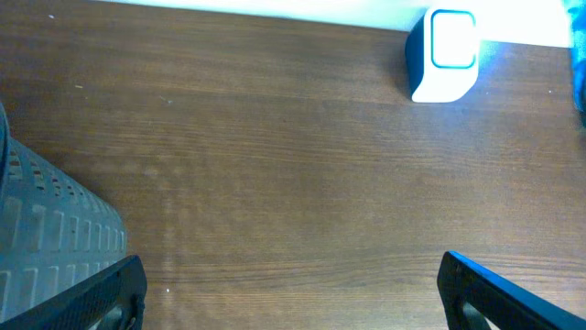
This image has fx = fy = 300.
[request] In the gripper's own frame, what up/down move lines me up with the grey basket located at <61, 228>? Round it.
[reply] Down by 6 cm.
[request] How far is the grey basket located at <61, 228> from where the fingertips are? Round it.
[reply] 19 cm.
